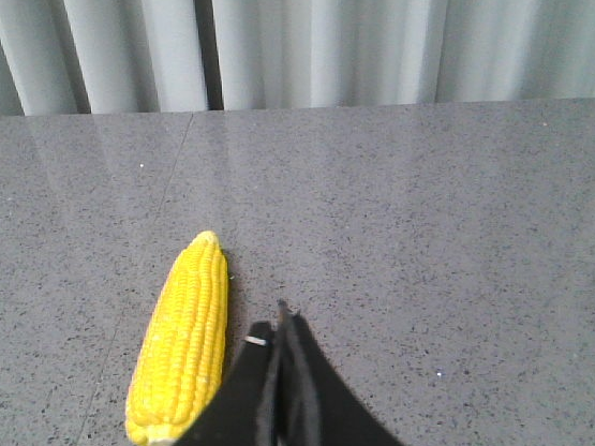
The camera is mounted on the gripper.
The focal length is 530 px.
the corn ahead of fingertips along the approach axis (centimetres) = 14.3
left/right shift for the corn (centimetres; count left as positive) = 5.5
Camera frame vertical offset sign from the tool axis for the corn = down
